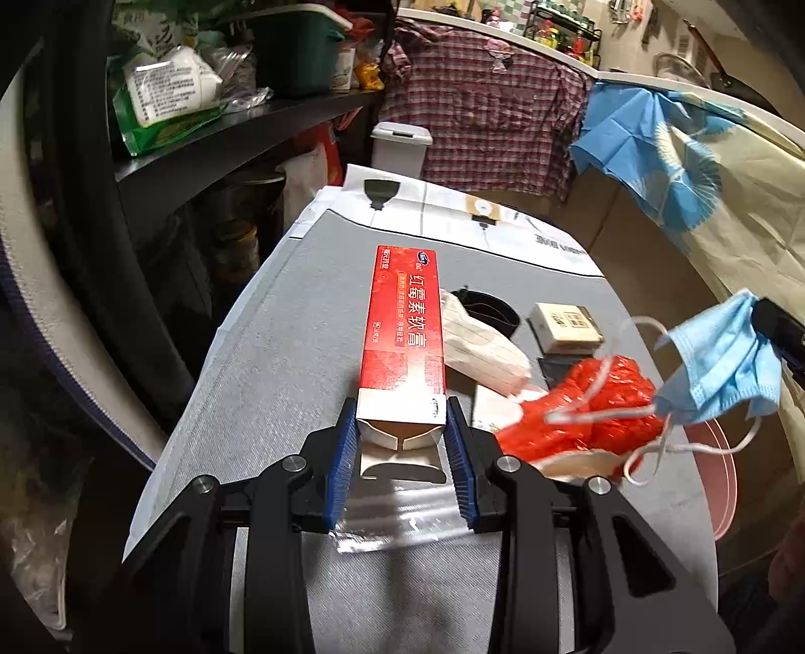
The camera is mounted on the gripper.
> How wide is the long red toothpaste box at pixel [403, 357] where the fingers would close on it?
3.3 cm
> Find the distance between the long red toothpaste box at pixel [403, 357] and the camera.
12.5 cm
